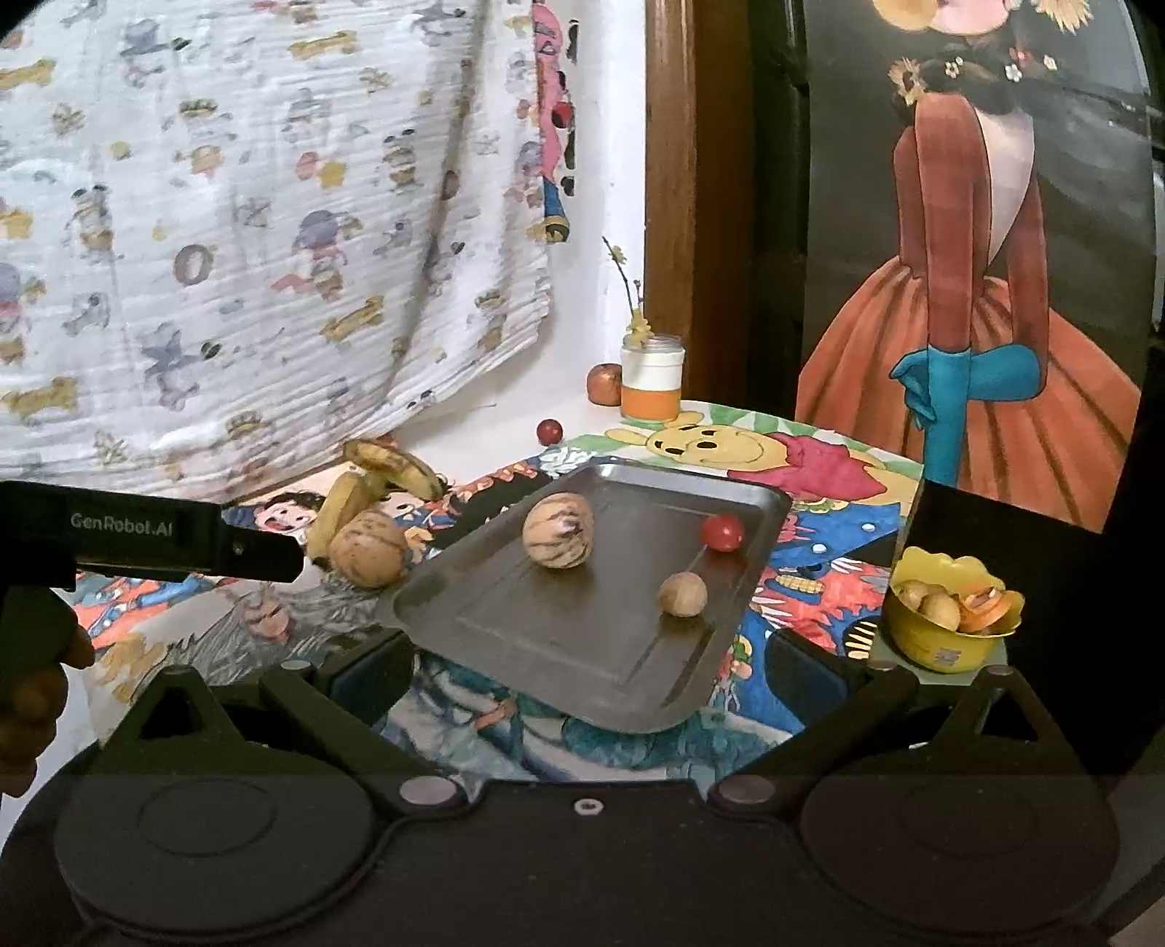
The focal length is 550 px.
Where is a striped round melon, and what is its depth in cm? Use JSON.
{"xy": [558, 529], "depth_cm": 36.8}
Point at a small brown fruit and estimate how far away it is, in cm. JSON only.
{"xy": [683, 594], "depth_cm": 31.8}
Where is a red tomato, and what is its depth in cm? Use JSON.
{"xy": [722, 533], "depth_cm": 38.8}
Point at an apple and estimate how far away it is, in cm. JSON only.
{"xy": [606, 383], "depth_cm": 75.8}
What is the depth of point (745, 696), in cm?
26.3
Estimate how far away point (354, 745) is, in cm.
6.3
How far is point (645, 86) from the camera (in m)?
0.623
